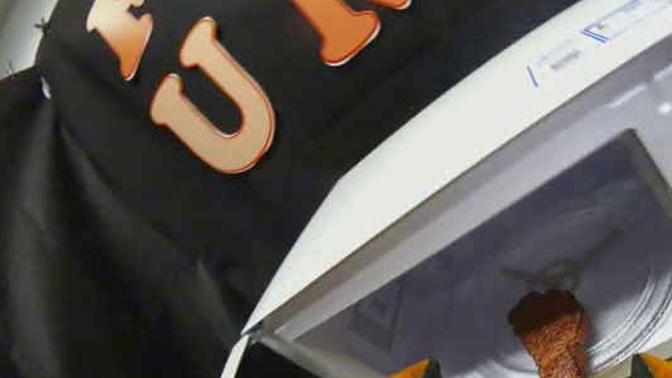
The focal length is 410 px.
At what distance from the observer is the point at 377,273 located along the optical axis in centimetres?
20.5

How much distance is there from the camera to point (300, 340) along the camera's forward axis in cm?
26.5

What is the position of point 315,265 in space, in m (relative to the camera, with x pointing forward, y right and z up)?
(0.243, -0.014, -0.050)

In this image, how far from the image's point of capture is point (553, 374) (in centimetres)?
22.0

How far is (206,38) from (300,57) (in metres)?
0.215

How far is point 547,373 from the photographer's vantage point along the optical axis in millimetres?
226

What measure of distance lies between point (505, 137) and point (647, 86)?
0.064 meters

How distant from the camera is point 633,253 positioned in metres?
0.267

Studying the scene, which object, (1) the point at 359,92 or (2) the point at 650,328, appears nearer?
(2) the point at 650,328

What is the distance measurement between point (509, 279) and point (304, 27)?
1.728 feet

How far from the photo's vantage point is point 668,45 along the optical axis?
0.111 meters

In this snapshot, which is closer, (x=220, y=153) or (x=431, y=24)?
(x=431, y=24)

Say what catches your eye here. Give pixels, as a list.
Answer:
- glass turntable (627, 280)

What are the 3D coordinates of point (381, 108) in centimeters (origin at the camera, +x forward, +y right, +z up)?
(65.0, 6.7, 14.6)

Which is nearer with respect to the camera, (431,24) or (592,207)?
(592,207)

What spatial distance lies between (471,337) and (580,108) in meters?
0.302

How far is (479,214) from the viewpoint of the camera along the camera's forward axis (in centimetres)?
17.1

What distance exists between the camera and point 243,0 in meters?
0.640
